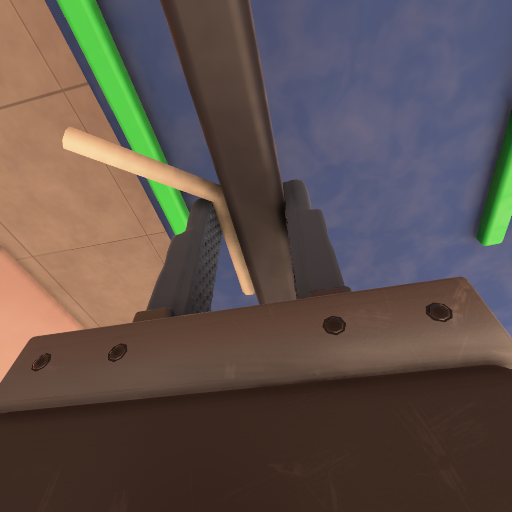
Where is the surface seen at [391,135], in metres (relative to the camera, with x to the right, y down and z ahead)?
(0.149, -0.132, 0.324)

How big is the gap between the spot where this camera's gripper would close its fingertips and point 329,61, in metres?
0.22

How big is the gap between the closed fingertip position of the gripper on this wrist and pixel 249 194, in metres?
0.03

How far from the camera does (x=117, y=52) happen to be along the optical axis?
26.9 centimetres

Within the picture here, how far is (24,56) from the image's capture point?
35.36 inches

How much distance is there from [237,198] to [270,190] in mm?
14

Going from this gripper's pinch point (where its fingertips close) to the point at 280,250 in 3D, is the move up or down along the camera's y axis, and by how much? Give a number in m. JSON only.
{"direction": "down", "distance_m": 0.023}

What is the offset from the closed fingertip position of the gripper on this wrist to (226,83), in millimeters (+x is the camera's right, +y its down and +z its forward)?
(-7, -31, -55)

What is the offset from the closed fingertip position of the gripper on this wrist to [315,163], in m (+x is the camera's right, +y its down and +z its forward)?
(0.072, -0.082, 0.193)

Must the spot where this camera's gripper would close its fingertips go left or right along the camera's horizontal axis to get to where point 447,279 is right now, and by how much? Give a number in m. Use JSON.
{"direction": "right", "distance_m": 0.045}

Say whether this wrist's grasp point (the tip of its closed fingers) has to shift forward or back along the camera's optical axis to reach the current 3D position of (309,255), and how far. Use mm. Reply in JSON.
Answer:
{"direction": "back", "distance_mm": 54}

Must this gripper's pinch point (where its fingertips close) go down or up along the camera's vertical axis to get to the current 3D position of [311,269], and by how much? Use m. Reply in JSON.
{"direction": "down", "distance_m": 0.030}

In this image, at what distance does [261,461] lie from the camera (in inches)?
1.82

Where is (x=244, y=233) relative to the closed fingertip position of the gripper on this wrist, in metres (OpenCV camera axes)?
(-0.003, 0.015, -0.015)

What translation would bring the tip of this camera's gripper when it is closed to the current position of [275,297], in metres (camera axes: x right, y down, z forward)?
(0.013, 0.049, 0.013)

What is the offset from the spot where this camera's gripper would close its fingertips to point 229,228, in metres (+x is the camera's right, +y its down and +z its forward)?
(-0.011, 0.012, -0.003)

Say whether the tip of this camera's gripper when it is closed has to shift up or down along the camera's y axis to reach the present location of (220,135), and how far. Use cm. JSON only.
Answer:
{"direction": "up", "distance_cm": 1.8}

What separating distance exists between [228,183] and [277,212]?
2.5cm

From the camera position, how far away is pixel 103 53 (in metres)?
0.26

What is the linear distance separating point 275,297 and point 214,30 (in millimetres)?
122
